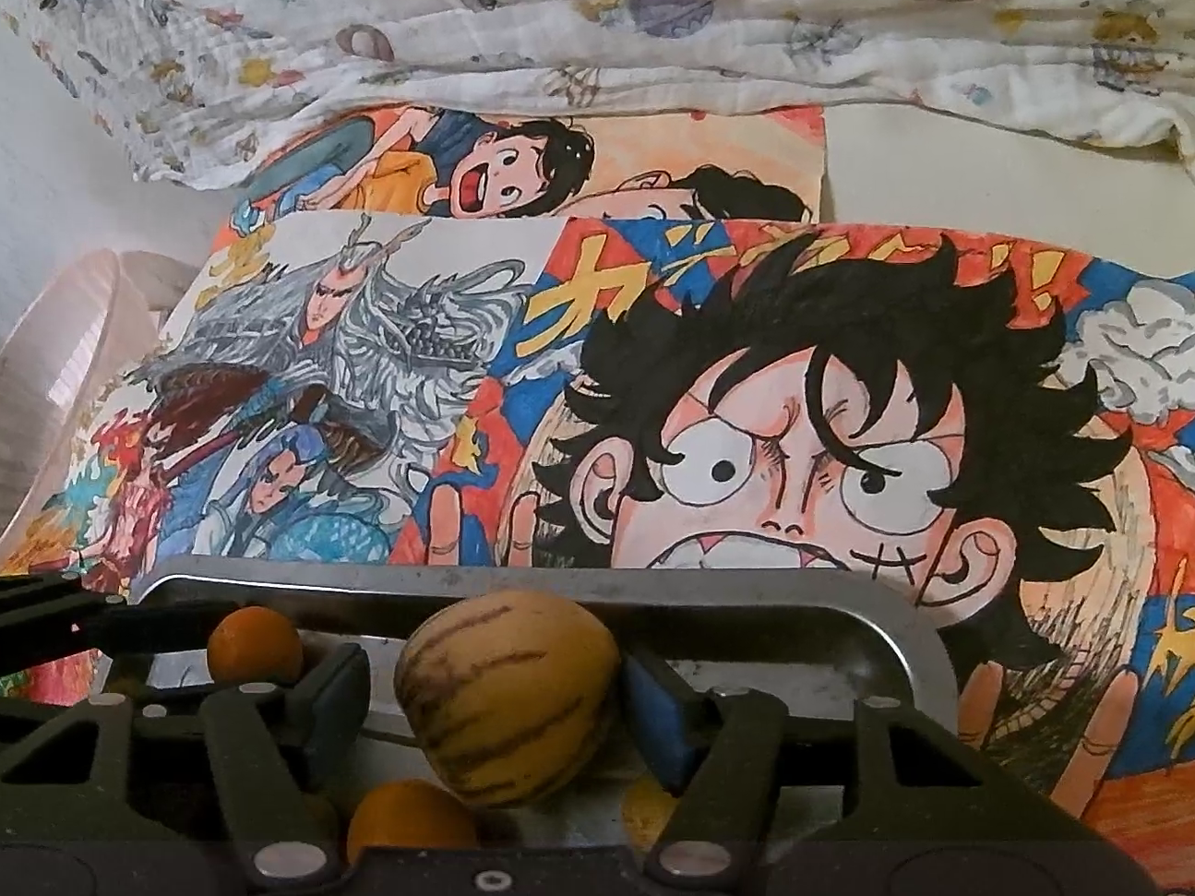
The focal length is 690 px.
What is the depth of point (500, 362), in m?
0.260
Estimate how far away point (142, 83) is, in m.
0.450
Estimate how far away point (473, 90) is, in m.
0.333
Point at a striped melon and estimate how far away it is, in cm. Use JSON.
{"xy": [504, 681], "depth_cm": 11.7}
